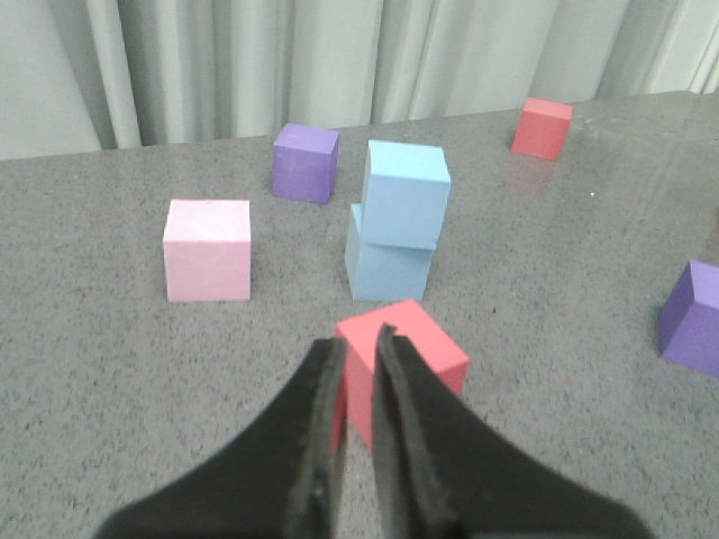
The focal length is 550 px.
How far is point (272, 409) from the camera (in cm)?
8.6
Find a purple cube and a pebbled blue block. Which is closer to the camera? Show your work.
Purple cube: at (306, 151), depth: about 55.1 cm
Pebbled blue block: at (408, 182), depth: about 39.3 cm
Depths: 39.3 < 55.1
Closer to the camera: pebbled blue block
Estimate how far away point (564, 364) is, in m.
0.424
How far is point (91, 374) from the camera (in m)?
0.368
